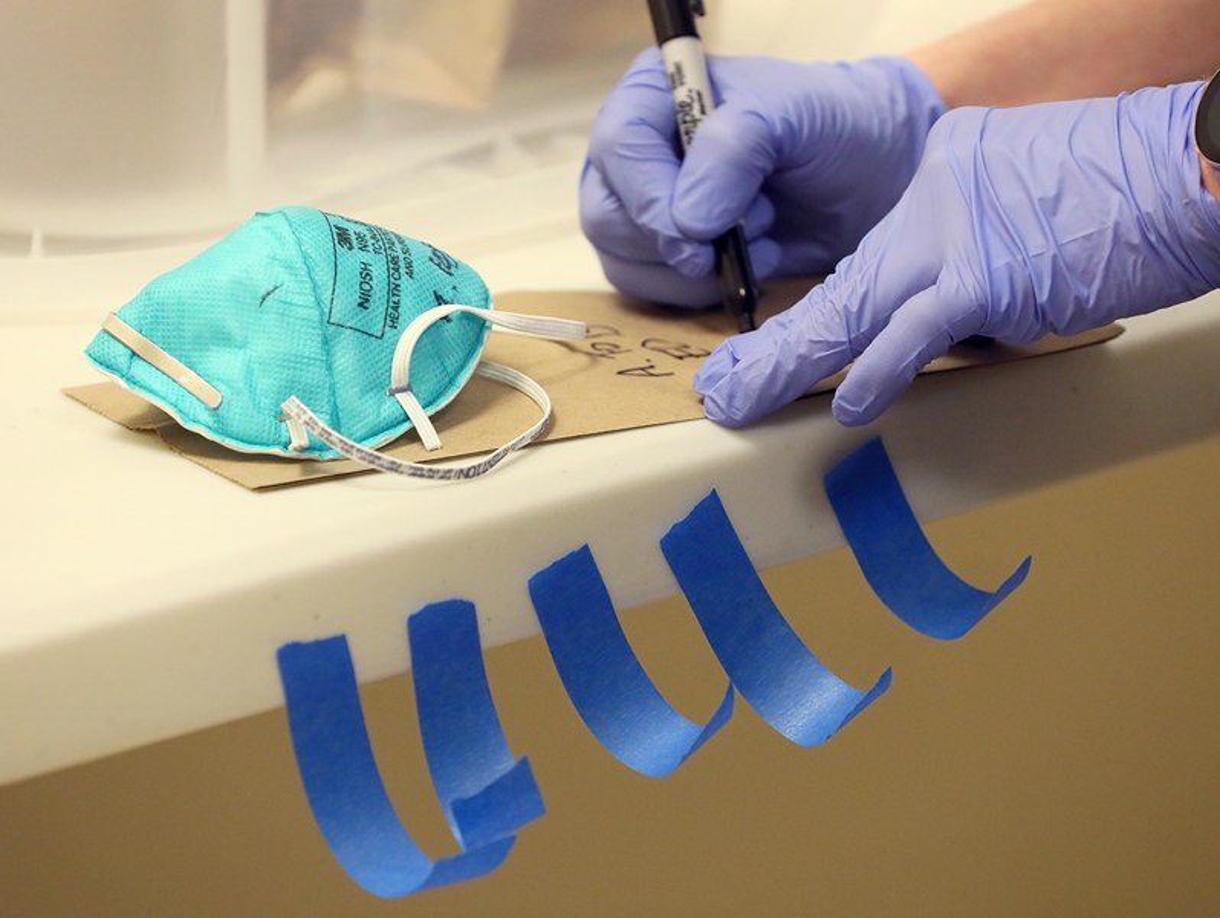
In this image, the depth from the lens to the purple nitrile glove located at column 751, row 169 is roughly 0.551 m.
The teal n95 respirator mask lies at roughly 0.446 m from the camera.
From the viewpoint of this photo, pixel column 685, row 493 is 0.451 m away.
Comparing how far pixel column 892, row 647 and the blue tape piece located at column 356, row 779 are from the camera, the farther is pixel column 892, row 647.
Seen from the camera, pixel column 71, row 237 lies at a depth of 0.684 m.
